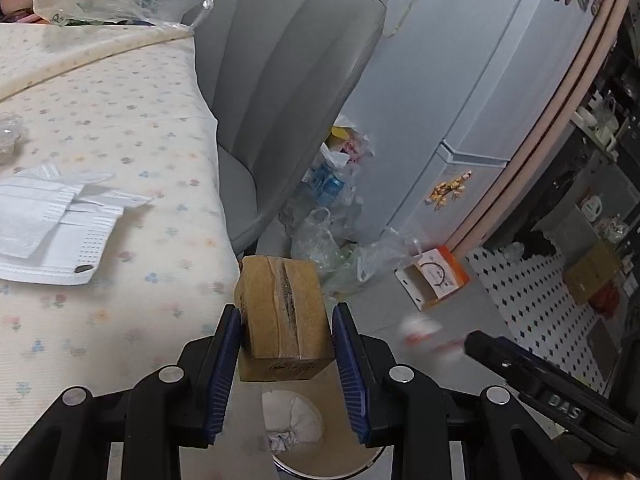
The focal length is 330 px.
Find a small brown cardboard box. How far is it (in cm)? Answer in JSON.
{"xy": [282, 316], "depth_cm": 11.7}
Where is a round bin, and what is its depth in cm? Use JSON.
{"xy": [322, 477], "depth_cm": 37.7}
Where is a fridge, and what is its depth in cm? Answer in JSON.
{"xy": [498, 48], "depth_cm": 63.0}
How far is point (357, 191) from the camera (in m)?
1.240
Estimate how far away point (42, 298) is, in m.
0.137
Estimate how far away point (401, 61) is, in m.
0.934
